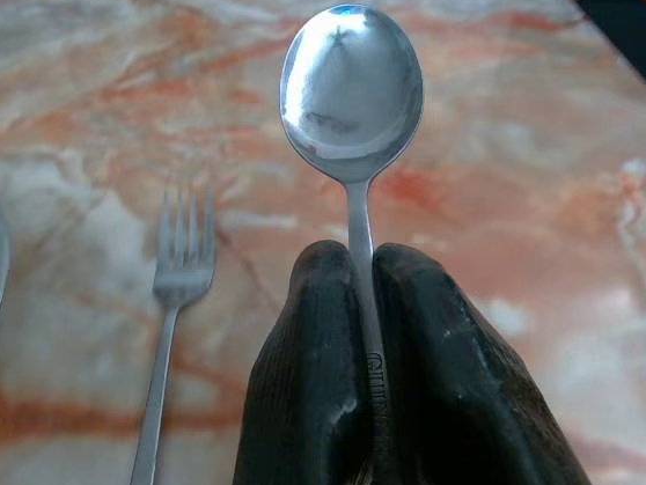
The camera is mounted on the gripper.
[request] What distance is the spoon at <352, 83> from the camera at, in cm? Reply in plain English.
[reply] Somewhere near 12.9 centimetres.
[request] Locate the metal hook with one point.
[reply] I don't see a metal hook.
